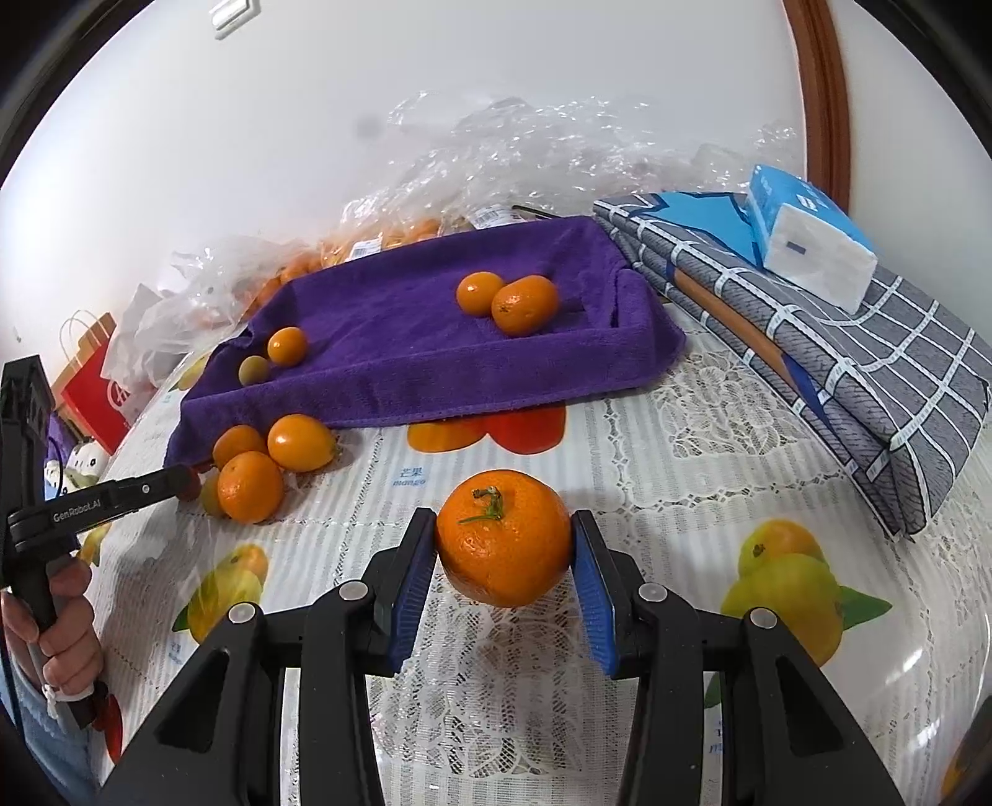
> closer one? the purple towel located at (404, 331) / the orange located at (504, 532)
The orange.
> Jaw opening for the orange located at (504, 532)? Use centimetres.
Approx. 3.8 centimetres.
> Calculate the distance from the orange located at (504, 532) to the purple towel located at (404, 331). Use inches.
Approx. 8.2 inches.
